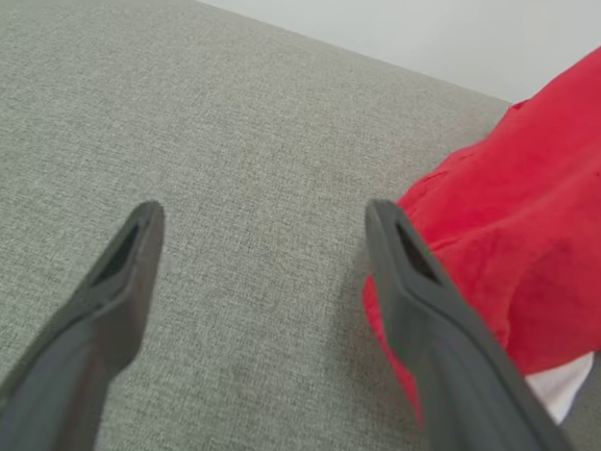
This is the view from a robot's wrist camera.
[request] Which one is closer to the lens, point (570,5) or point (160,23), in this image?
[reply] point (160,23)
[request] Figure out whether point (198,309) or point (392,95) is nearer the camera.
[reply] point (198,309)
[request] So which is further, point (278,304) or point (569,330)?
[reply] point (278,304)
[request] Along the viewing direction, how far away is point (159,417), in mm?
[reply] approximately 166 millimeters
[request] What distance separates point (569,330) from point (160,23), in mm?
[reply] approximately 329 millimeters
